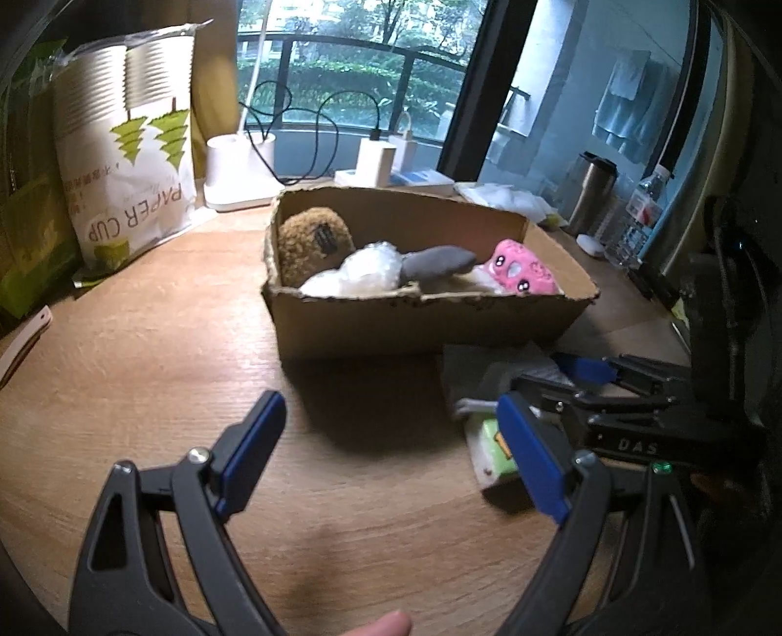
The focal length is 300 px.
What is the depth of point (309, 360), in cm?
19.2
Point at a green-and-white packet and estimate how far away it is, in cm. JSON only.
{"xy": [493, 450], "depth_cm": 14.6}
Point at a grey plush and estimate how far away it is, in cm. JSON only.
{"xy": [437, 264], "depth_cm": 19.8}
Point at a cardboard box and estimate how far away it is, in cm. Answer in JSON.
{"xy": [415, 320], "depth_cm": 17.3}
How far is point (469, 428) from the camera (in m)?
0.173
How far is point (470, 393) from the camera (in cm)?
18.8
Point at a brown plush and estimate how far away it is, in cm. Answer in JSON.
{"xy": [313, 242], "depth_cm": 20.8}
